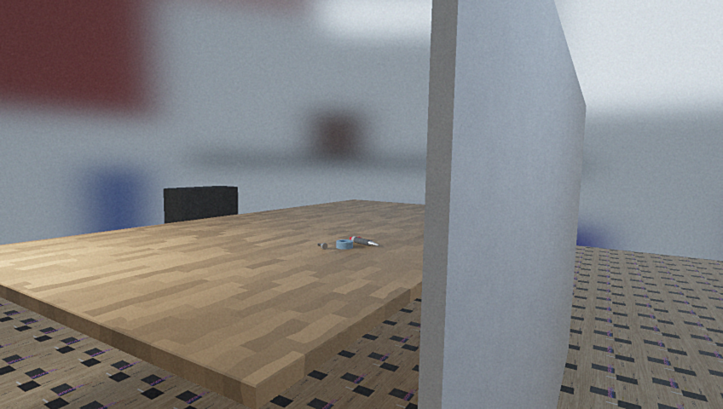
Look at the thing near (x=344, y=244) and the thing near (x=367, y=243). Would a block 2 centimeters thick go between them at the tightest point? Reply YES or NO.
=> YES.
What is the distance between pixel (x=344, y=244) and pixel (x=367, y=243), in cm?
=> 8 centimeters.
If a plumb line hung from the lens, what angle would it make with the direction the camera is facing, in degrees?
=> 84 degrees.
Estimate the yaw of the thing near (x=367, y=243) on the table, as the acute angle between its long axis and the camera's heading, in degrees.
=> 42 degrees.
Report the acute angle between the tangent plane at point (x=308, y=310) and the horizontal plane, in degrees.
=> 0 degrees.
